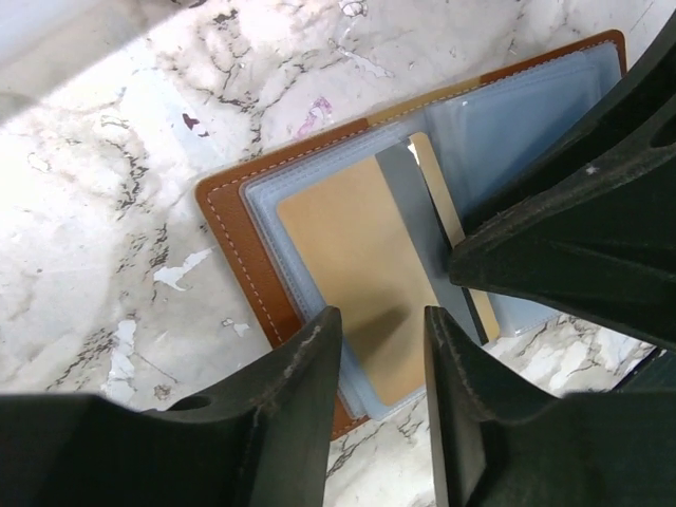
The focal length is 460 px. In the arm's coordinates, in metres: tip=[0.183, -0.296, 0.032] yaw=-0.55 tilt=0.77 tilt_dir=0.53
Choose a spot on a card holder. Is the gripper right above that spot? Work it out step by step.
Card holder: at (231, 226)
Where the gripper would land: (375, 309)
Offset right in the image ≈ -0.044 m
Offset up in the image ≈ 0.030 m
Image right, in the arm's axes = (cos(yaw), sin(yaw)) = (cos(-0.55), sin(-0.55)) = (0.853, -0.523)
Image up, in the arm's axes = (-sin(yaw), cos(yaw)) = (0.523, 0.853)
Move = offset right × image right + offset up × image up = -0.044 × (0.853, -0.523) + 0.030 × (0.523, 0.853) = (-0.022, 0.049) m
Goal = tip + move = (0.183, -0.296) + (-0.022, 0.049) = (0.161, -0.247) m
Distance to move = √((-0.022)² + 0.049²) = 0.054 m
Lined up (within 0.02 m)? 0.054 ≥ 0.02, so no
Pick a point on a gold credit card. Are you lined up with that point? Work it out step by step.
Gold credit card: at (361, 275)
Where the gripper would land: (375, 309)
Offset right in the image ≈ -0.005 m
Offset up in the image ≈ 0.012 m
Image right, in the arm's axes = (cos(yaw), sin(yaw)) = (cos(-0.55), sin(-0.55)) = (0.853, -0.523)
Image up, in the arm's axes = (-sin(yaw), cos(yaw)) = (0.523, 0.853)
Move = offset right × image right + offset up × image up = -0.005 × (0.853, -0.523) + 0.012 × (0.523, 0.853) = (0.002, 0.013) m
Goal = tip + move = (0.183, -0.296) + (0.002, 0.013) = (0.185, -0.283) m
Distance to move = √(0.002² + 0.013²) = 0.013 m
Lined up (within 0.02 m)? 0.013 < 0.02, so yes
